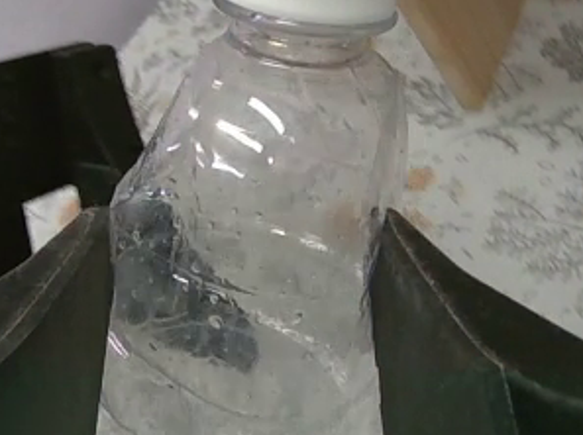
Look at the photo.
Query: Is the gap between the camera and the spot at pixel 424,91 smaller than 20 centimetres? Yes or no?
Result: No
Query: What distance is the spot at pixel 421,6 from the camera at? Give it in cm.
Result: Approximately 44.0 centimetres
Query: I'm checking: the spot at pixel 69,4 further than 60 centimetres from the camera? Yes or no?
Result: Yes
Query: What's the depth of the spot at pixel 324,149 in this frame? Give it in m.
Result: Approximately 0.138 metres
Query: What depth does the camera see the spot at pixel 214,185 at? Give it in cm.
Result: Approximately 13.9 centimetres
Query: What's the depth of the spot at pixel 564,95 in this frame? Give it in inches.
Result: Approximately 19.4 inches
